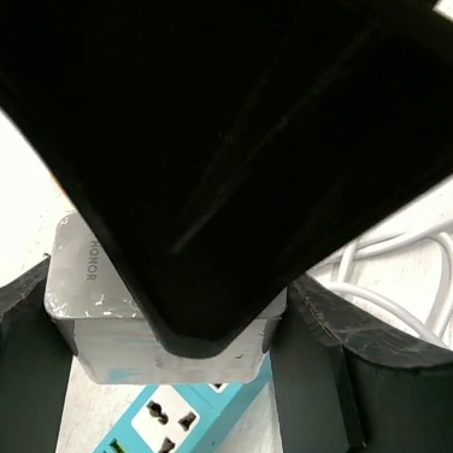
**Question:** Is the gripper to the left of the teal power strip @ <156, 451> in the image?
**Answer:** No.

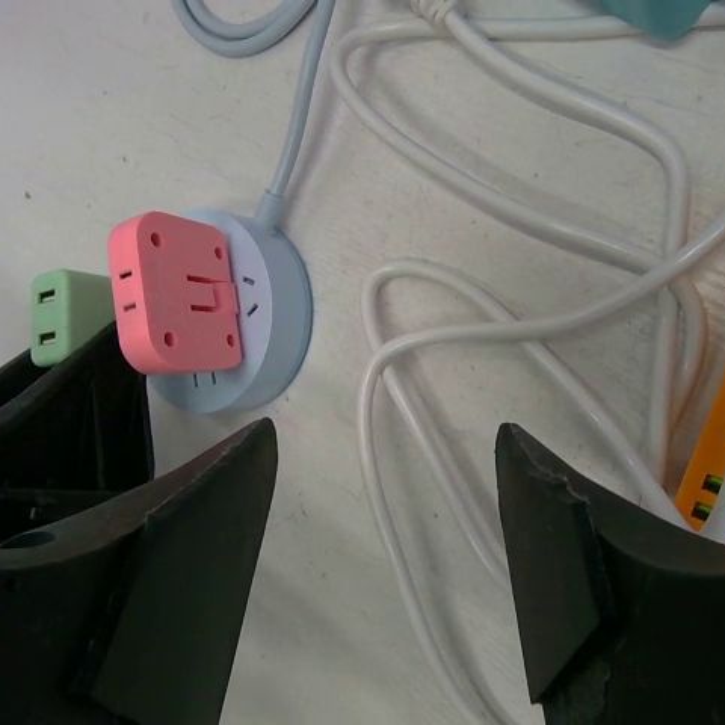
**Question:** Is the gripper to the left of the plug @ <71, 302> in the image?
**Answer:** No.

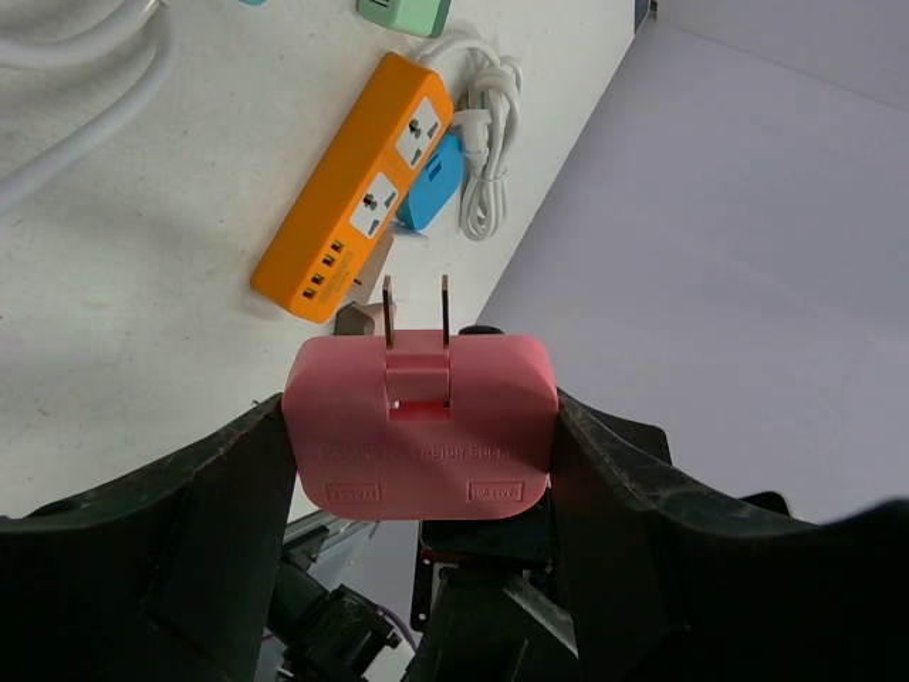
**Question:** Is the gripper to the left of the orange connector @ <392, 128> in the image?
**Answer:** No.

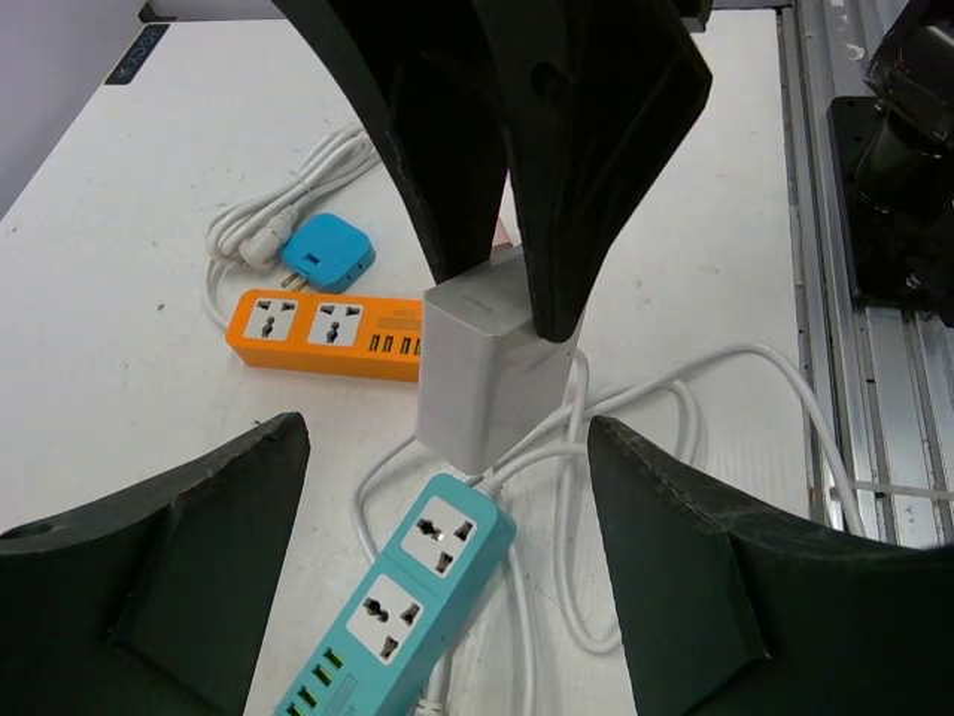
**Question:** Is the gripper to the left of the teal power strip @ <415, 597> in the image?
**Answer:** No.

